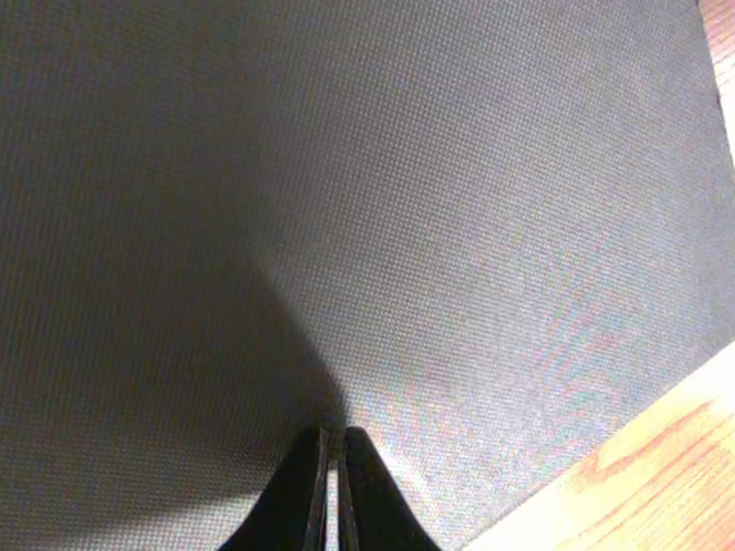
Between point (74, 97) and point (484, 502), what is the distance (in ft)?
0.375

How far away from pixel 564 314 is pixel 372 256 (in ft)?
0.166

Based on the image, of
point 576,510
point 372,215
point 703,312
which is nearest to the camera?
point 372,215

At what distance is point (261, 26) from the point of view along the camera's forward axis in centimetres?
8.1

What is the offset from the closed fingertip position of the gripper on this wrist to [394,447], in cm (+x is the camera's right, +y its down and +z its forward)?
(1.4, 0.1, 0.7)

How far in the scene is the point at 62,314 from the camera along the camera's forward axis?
0.242 ft

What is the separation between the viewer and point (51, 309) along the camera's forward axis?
73 mm

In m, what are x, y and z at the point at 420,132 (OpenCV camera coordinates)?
(0.010, -0.027, 0.096)

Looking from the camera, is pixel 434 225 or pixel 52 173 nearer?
pixel 52 173

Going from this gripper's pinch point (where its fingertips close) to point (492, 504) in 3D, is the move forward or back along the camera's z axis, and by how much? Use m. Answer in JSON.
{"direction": "forward", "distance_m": 0.021}

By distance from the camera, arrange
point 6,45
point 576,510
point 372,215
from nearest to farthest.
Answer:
point 6,45 → point 372,215 → point 576,510

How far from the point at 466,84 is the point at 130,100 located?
2.43 inches

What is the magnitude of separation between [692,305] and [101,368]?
141 mm

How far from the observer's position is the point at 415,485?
10.6 cm

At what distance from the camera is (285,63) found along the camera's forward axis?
84 millimetres

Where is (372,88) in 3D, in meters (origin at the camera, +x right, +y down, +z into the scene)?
(0.001, -0.034, 0.091)

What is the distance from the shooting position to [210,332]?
3.29 inches

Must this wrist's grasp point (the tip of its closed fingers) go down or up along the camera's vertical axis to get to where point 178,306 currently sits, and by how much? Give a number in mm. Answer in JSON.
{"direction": "up", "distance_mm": 29}

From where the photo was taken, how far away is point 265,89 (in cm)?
8.3

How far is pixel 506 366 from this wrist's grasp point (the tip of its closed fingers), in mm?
44

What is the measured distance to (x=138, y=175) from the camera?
0.076 metres

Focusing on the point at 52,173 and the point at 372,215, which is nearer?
the point at 52,173

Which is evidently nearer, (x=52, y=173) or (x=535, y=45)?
(x=52, y=173)

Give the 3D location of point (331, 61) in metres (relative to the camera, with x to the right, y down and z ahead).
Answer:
(-0.006, -0.038, 0.087)

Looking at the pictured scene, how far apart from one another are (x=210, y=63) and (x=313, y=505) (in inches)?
2.73

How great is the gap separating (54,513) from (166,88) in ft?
0.231

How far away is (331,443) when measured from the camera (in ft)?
0.310
